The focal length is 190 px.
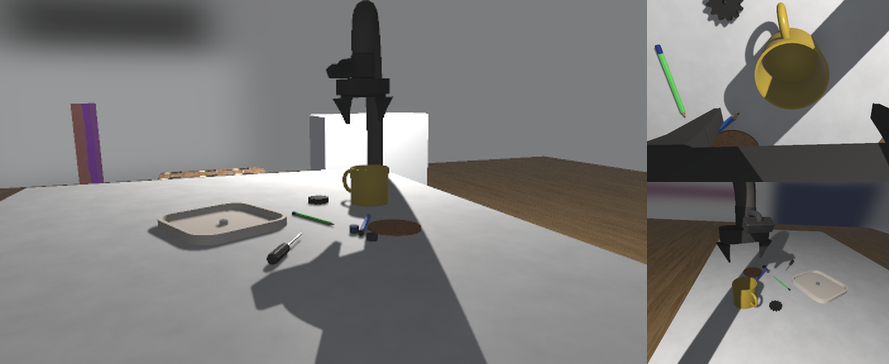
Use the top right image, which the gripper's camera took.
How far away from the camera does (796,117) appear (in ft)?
1.137

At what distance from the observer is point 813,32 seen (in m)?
0.276

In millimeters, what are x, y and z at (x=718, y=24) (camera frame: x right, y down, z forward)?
(-69, -97, 286)

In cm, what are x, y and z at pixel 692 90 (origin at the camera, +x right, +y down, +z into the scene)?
(-12.5, -0.1, 34.2)

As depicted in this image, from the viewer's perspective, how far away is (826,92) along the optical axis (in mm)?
318

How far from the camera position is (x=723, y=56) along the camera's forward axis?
308mm

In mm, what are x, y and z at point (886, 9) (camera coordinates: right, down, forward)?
(167, -114, 249)

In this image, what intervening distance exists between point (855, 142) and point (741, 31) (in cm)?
29.1

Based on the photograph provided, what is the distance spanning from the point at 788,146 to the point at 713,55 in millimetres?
277

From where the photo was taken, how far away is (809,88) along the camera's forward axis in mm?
268

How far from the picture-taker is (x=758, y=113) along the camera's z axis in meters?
0.350

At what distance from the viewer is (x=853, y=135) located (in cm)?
35.2

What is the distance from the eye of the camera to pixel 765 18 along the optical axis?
0.275 meters

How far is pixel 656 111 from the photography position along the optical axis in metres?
0.369
